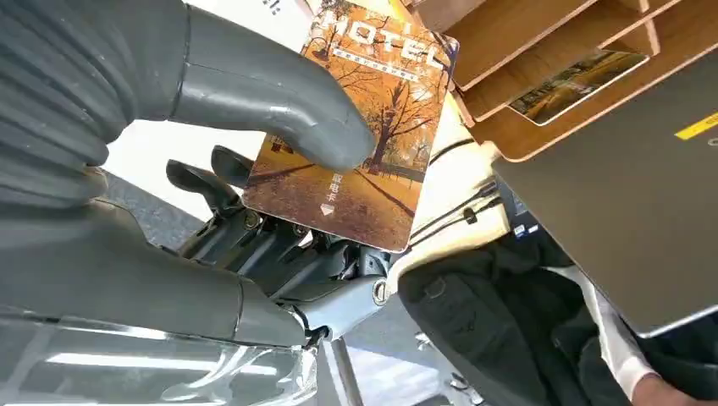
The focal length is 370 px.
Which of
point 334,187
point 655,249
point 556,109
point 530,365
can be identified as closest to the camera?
point 334,187

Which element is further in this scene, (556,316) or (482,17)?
(556,316)

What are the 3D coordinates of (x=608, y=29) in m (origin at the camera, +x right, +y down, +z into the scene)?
(0.134, -0.096, 0.196)

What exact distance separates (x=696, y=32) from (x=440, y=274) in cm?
45.1

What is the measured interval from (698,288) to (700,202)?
80 mm

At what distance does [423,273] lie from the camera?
609 millimetres

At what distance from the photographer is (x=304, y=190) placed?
0.120m

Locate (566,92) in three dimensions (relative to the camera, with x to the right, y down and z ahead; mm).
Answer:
(105, -57, 184)

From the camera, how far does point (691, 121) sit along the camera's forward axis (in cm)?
33.6

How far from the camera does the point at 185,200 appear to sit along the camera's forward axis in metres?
0.339

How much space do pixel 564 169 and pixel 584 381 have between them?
307 mm

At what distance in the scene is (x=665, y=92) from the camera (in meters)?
0.373

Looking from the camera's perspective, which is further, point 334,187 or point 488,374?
point 488,374

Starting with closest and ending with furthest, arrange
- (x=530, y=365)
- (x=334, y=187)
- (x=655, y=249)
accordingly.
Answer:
(x=334, y=187) → (x=655, y=249) → (x=530, y=365)

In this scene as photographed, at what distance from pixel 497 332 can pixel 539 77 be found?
0.439m

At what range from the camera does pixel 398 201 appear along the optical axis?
12.3 cm

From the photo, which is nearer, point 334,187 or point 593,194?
point 334,187

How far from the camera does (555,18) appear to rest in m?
0.187

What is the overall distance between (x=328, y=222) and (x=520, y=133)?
0.545 feet

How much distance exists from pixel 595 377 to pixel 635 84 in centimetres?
43.7

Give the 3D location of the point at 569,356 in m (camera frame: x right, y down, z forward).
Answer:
(0.297, 0.214, 0.514)

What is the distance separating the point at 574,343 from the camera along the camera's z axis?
0.520 metres

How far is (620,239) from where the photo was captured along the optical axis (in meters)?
0.297
